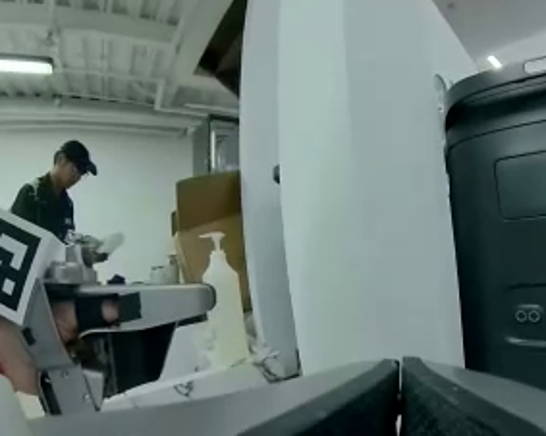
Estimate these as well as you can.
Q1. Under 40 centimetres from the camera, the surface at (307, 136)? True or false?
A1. false

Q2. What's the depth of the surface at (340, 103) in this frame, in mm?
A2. 411 millimetres

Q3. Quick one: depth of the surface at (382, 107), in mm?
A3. 434 millimetres

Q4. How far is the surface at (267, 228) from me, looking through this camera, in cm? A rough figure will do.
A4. 136 centimetres

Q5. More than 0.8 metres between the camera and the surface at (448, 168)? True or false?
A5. false

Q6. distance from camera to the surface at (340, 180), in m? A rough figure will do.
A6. 0.42 metres

